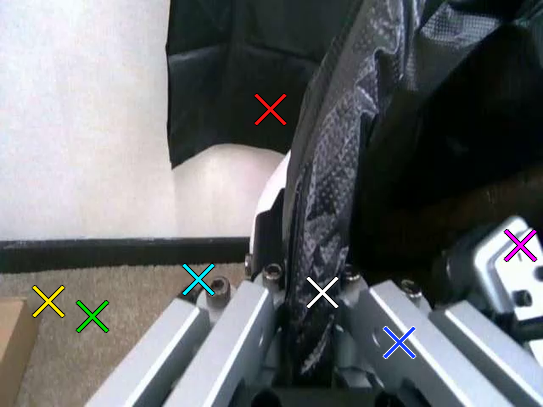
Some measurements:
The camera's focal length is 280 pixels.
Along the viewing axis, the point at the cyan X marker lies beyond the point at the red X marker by 5 in.
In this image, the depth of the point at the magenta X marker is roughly 5 in.
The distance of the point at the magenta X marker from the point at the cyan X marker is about 19 in.
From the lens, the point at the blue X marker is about 3 in away.
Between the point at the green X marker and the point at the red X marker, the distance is 15 in.
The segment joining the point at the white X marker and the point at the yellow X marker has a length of 20 in.
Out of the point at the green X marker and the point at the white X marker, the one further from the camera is the point at the green X marker.
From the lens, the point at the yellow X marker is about 17 in away.
